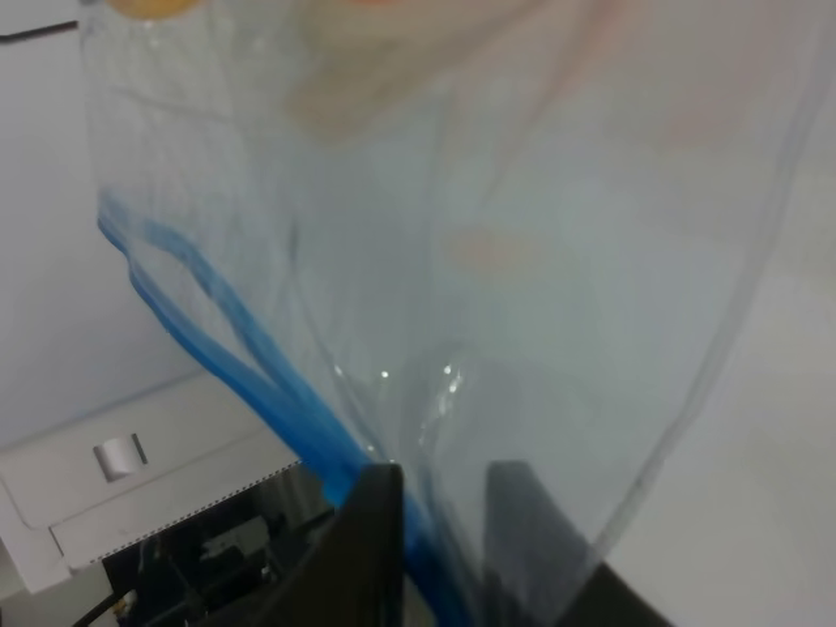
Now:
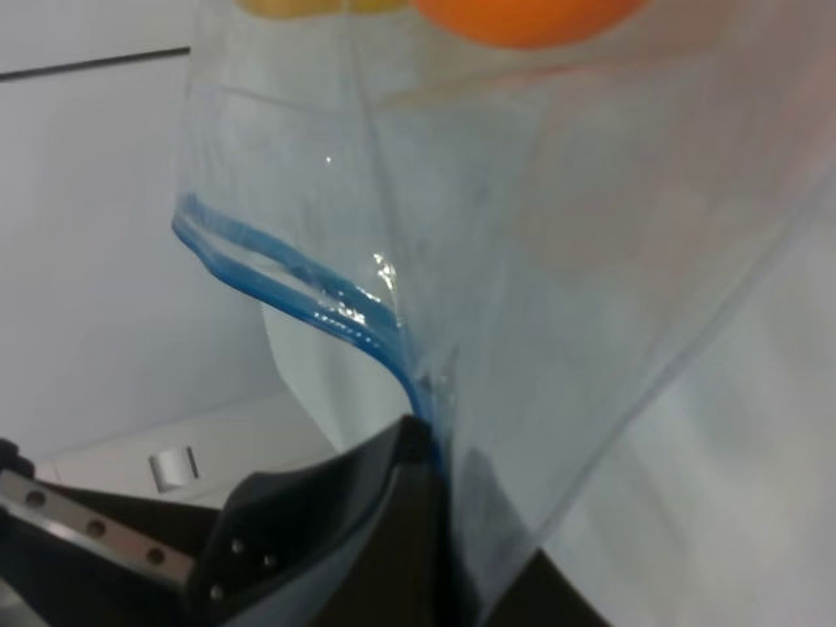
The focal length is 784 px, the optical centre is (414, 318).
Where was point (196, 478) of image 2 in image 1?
[145, 464]
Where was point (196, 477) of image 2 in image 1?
[145, 463]
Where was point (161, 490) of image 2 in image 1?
[110, 479]
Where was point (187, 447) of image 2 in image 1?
[131, 434]
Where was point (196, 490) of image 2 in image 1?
[146, 476]
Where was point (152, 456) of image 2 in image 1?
[96, 446]
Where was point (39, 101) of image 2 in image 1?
out of view
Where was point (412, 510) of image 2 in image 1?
on the gripper
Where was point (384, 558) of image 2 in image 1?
on the gripper
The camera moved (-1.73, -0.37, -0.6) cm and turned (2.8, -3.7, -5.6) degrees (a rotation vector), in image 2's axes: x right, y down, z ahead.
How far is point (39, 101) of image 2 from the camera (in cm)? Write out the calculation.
Same point in image 1: out of view, so can't triangulate
Depth ≈ 62.9 cm
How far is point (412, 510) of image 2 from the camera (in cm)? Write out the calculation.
Same point in image 1: it moves with the camera, so can't triangulate
Depth ≈ 9.9 cm
